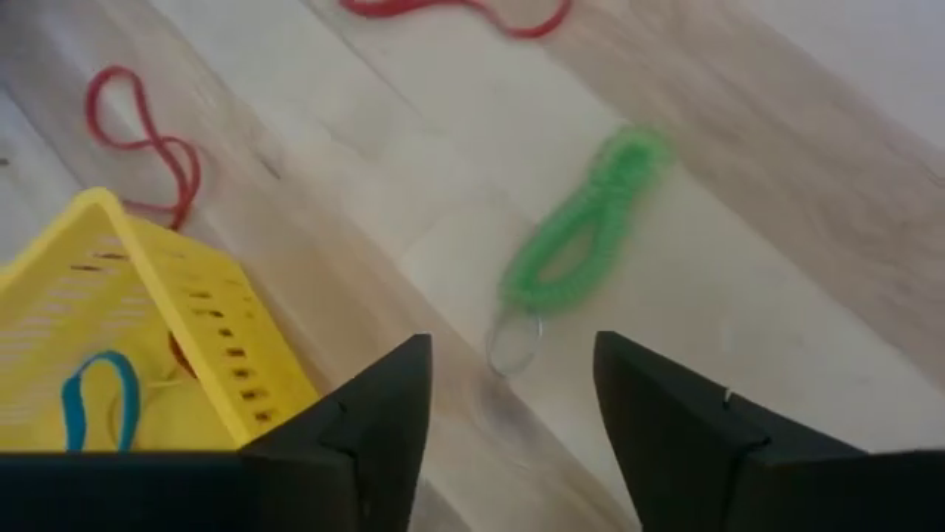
Input: If this photo were flipped top-to-bottom, on which side of centre would the yellow bin at (x=112, y=285) be: left or right?
Output: Left
Input: When the green coil is dragged toward the photo's centre, which side of it trails, right or left?
Output: Right
